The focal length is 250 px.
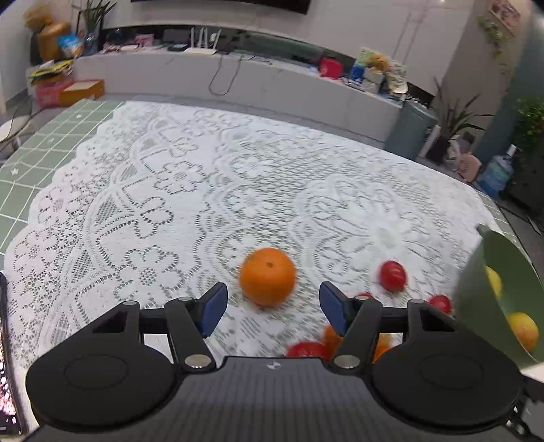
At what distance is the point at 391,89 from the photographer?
4.957 ft

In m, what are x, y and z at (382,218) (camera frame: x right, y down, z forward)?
(0.153, -0.013, 0.332)

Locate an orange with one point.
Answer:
(268, 276)

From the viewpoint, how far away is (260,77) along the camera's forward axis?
4.511 feet

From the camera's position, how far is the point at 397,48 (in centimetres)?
134.2

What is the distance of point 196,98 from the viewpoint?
4.764ft

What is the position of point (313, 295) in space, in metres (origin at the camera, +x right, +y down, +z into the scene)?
(0.037, 0.063, 0.226)

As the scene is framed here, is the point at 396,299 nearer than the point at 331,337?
No

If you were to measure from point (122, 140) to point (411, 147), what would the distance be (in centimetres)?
163.4

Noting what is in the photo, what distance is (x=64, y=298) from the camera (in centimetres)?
15.8

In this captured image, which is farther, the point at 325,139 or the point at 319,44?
the point at 319,44

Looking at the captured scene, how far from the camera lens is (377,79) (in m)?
1.453

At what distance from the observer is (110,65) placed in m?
1.203

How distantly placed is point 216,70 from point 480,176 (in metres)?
2.487

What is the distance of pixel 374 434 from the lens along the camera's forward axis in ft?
0.114

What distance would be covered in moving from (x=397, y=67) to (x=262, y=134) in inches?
67.21

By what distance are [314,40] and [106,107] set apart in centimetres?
156.0

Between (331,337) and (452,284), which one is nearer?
(331,337)
